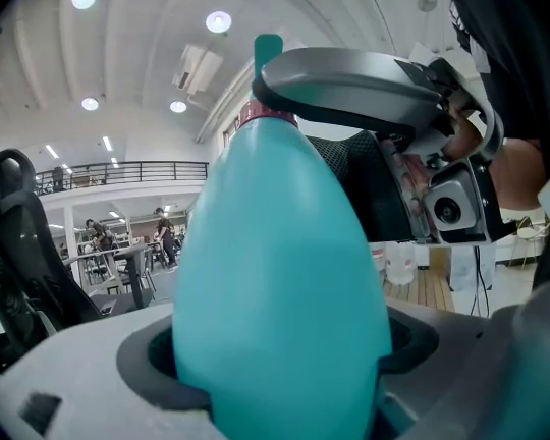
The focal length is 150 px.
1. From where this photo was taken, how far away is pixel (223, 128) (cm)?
507.8 centimeters.
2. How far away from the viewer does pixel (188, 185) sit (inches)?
207.6 inches.
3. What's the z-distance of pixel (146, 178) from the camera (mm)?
4247 millimeters.
